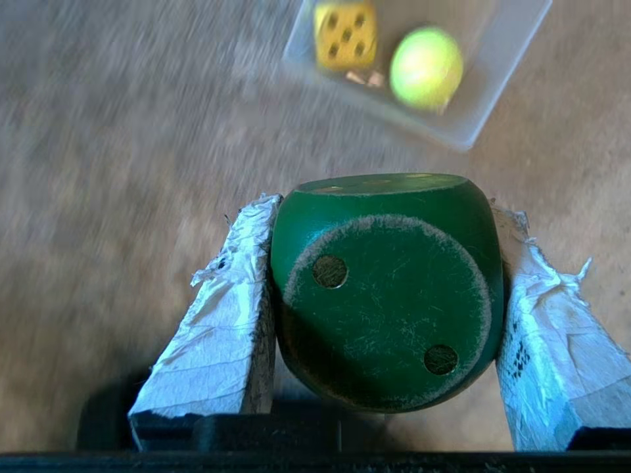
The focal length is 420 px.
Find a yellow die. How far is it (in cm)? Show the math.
Location: (344, 20)
Edge pixels: (315, 37), (376, 35)
Size in pixels = √((376 - 315)² + (37 - 35)²) = 61 px
Actual size ≈ 5.1 cm
Distance from the camera = focal length × actual size / size in pixels = 420 × 5.1 / 61 = 35.1 cm
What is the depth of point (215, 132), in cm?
42.5
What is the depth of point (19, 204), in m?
0.443
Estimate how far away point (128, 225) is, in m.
0.461
